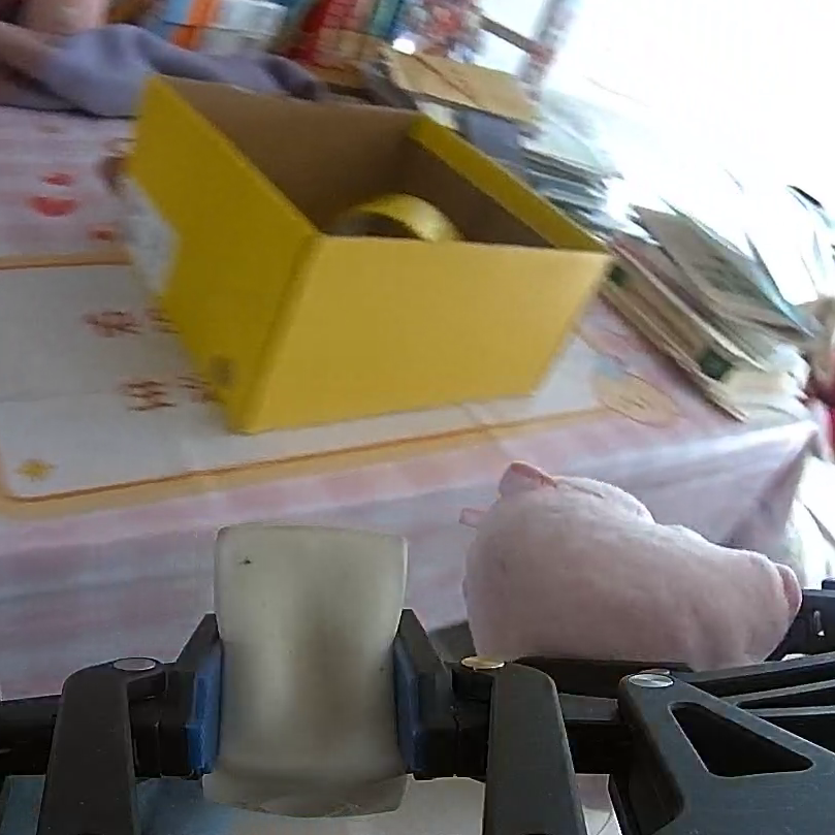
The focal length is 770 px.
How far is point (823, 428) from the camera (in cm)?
149.6
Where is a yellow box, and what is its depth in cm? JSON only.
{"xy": [303, 325], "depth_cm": 36.2}
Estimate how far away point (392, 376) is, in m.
0.429
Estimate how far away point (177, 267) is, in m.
0.438
